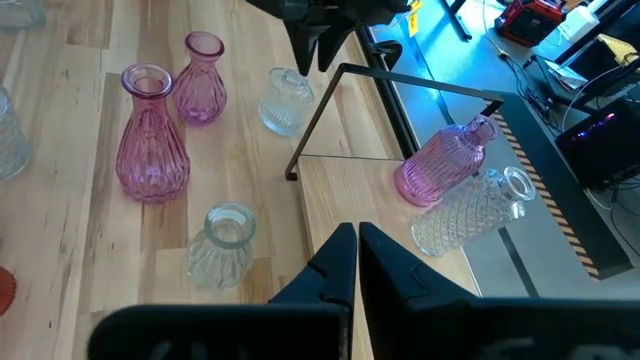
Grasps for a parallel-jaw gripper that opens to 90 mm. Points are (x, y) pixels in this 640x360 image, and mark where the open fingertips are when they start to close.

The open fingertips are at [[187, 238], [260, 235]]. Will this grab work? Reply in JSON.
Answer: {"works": true}

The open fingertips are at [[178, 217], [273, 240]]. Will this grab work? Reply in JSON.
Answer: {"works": true}

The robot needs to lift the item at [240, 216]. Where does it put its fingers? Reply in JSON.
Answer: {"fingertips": [[189, 227], [259, 249]]}

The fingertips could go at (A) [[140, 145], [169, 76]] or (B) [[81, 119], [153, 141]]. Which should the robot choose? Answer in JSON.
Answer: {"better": "A", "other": "slips"}

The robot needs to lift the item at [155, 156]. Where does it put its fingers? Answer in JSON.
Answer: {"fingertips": [[110, 132], [190, 91]]}

